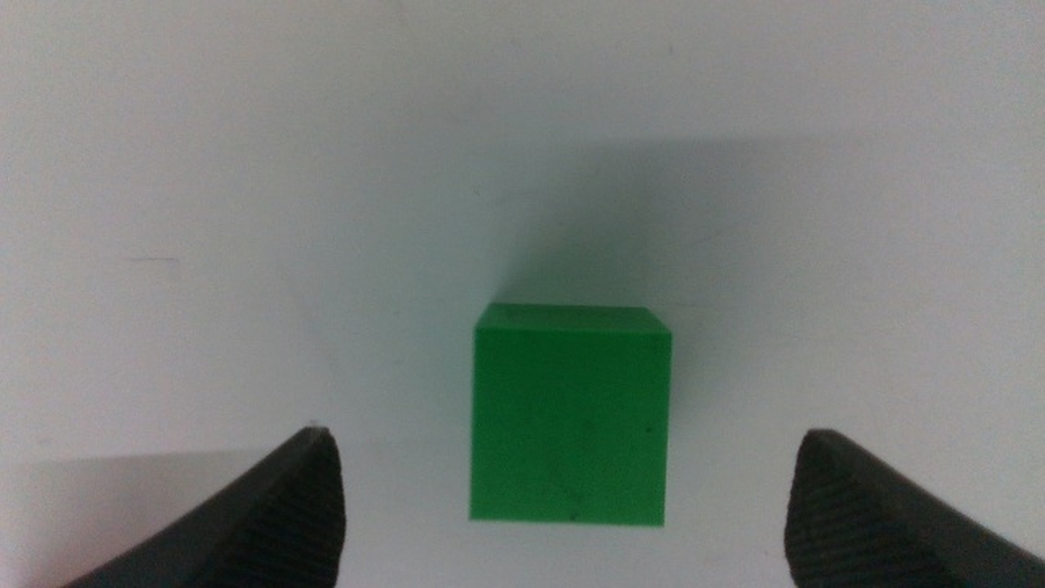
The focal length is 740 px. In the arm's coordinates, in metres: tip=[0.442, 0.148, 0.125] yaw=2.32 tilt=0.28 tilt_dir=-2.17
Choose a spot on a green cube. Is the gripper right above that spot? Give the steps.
Green cube: pixel (572, 360)
Spot straight below the gripper: (566, 401)
Offset right in the image ≈ 0.002 m
Offset up in the image ≈ 0.011 m
Image right, in the arm's axes = (cos(yaw), sin(yaw)) = (cos(2.32), sin(2.32)) = (-0.681, 0.732)
Image up, in the arm's axes = (-sin(yaw), cos(yaw)) = (-0.732, -0.681)
Move = offset right × image right + offset up × image up = 0.002 × (-0.681, 0.732) + 0.011 × (-0.732, -0.681) = (-0.009, -0.006) m
Target = tip + move = (0.442, 0.148) + (-0.009, -0.006) = (0.433, 0.142) m
Length of the move = √((-0.009)² + (-0.006)²) = 0.011 m
Lined up (within 0.02 m)? 0.011 < 0.02, so yes
